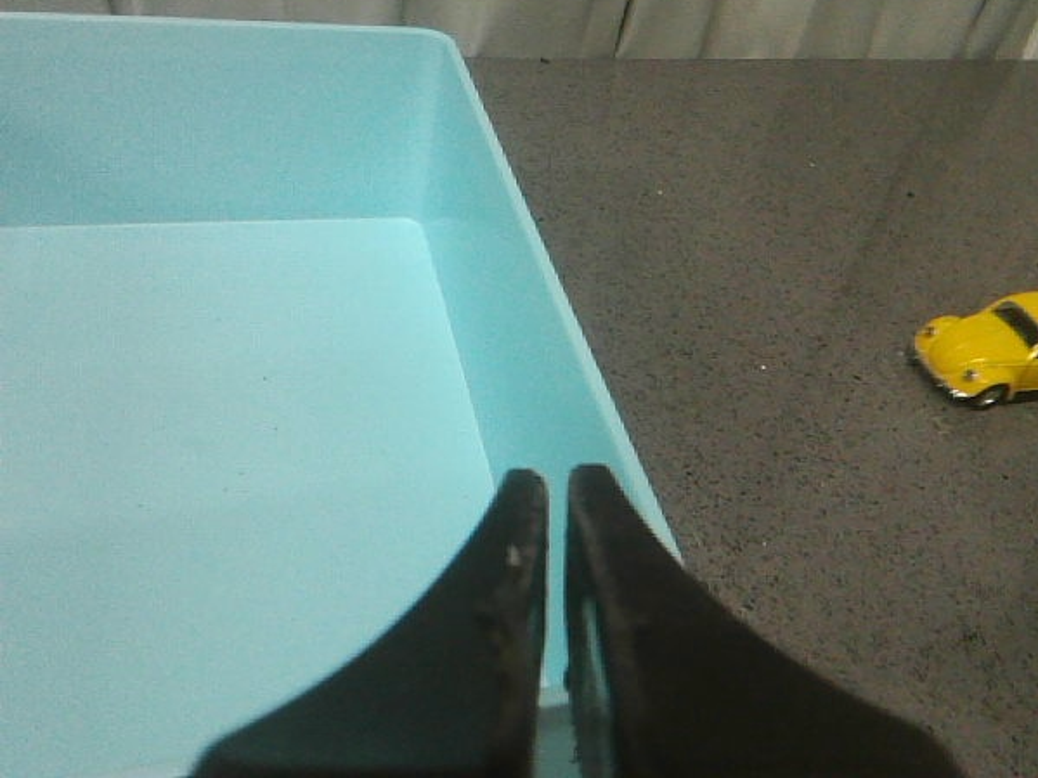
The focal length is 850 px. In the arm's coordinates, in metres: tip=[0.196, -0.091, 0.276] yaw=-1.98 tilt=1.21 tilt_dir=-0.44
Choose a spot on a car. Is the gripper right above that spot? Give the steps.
Car: at (1037, 340)
Going straight down, the gripper lands: below the image
Gap right in the image ≈ 0.251 m
Gap up in the image ≈ 0.242 m
Image right, in the arm's axes = (cos(yaw), sin(yaw)) = (cos(-1.98), sin(-1.98)) = (-0.398, -0.917)
Image up, in the arm's axes = (-sin(yaw), cos(yaw)) = (0.917, -0.398)
Move = gap right × image right + gap up × image up = 0.251 × (-0.398, -0.917) + 0.242 × (0.917, -0.398) = (0.122, -0.326) m
Goal = tip + move = (0.196, -0.091) + (0.122, -0.326) = (0.318, -0.417) m
Distance to move = √(0.122² + (-0.326)²) = 0.348 m
Lined up (within 0.02 m)? 0.348 ≥ 0.02, so no
